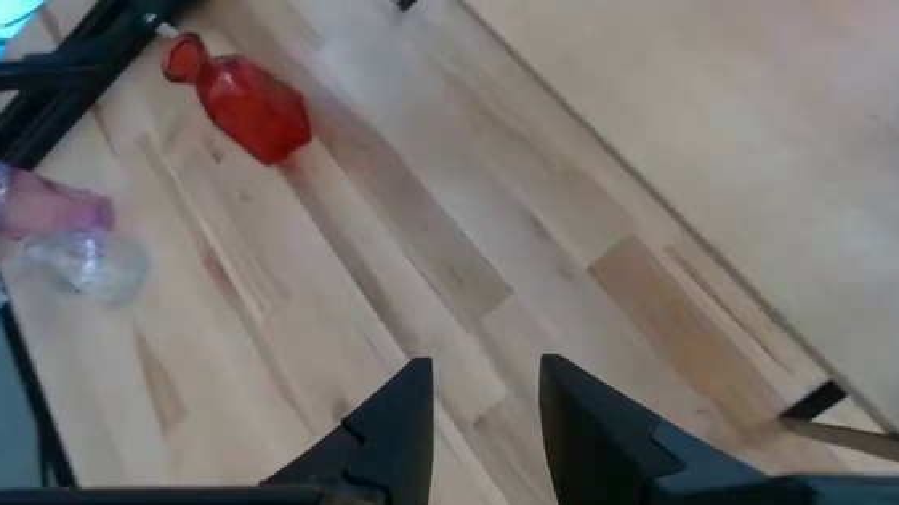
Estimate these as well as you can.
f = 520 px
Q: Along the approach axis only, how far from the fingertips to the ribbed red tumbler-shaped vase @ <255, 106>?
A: around 0.32 m
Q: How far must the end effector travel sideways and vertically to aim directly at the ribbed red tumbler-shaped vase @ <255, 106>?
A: left by 0.15 m / up by 0.05 m
